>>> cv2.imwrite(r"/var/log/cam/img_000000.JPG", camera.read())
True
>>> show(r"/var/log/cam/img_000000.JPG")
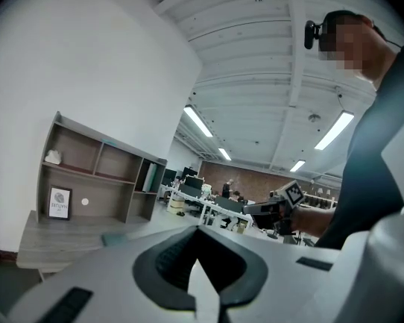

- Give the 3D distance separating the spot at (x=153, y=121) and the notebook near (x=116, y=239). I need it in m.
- Close to 0.972 meters.
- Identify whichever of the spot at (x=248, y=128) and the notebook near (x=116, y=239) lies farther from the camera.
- It's the spot at (x=248, y=128).
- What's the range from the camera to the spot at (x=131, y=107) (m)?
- Close to 0.752 meters.
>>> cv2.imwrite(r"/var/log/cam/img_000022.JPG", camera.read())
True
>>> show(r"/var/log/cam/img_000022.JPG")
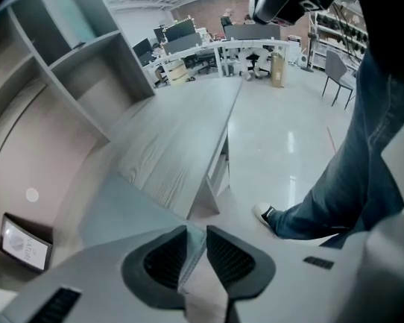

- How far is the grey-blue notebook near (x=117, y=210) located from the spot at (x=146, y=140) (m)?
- approx 0.153 meters
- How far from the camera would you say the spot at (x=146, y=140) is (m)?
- It's about 0.227 meters away.
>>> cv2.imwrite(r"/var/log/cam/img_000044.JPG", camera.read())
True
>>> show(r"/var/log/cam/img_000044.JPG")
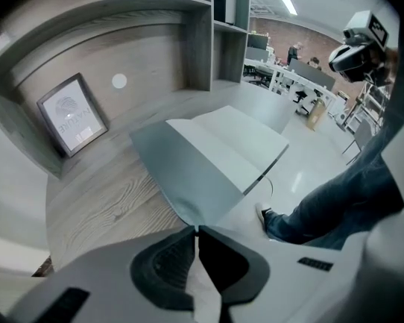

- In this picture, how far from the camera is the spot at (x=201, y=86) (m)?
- Depth: 0.448 meters.
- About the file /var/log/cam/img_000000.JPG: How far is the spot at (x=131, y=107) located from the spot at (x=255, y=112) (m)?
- About 2.285 meters.
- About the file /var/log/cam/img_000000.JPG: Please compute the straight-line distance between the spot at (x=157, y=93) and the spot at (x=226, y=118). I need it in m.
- 2.090 meters
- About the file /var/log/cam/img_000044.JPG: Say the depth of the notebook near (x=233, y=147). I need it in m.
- 0.224 meters.
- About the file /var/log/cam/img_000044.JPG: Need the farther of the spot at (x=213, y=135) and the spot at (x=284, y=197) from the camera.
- The more distant is the spot at (x=284, y=197).
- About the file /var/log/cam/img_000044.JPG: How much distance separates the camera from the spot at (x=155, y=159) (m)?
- That's 0.191 meters.
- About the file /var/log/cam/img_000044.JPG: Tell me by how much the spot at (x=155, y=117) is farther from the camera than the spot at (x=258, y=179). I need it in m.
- Looks like 0.130 meters.
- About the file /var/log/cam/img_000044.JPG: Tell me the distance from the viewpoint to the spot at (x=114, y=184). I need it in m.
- I'd estimate 0.173 meters.
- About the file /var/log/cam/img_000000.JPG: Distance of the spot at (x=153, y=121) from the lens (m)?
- It's about 0.958 meters away.
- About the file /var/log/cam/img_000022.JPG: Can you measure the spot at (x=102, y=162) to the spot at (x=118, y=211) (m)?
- Roughly 0.188 meters.
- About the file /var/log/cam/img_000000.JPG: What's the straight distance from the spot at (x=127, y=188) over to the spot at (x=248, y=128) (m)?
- Somewhere around 2.946 meters.
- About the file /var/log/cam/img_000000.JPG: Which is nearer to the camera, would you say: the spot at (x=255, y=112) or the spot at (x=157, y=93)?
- It's the spot at (x=157, y=93).
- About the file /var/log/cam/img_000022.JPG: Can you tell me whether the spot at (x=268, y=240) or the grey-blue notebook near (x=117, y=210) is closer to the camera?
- That would be the grey-blue notebook near (x=117, y=210).
